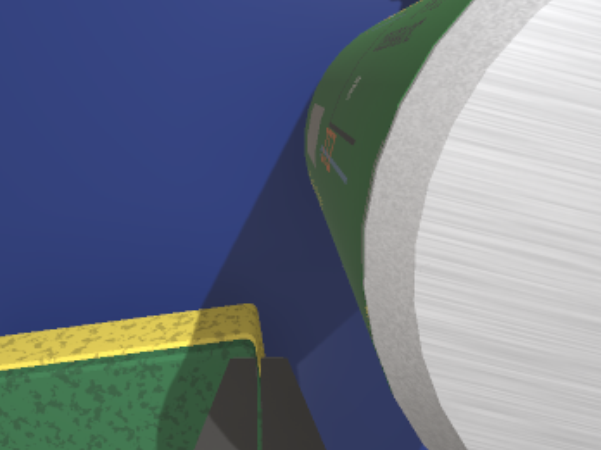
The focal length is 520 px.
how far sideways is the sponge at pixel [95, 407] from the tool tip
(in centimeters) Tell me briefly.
It's 4 cm left.
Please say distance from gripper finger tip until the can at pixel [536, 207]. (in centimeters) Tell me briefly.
8 cm, roughly.
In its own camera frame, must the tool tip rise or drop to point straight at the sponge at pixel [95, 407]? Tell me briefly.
It has to go down to point at the sponge at pixel [95, 407].
